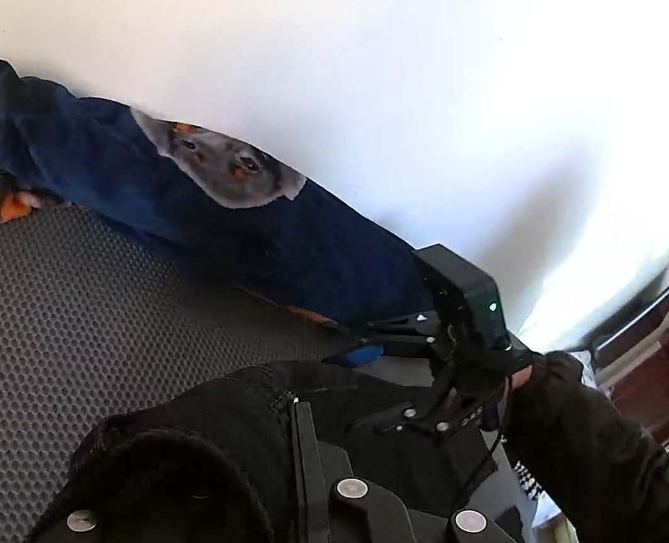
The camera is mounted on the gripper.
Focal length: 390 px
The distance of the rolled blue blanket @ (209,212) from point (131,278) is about 77 millimetres.
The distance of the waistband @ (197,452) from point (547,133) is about 568 millimetres.
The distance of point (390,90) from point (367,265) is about 179 millimetres.
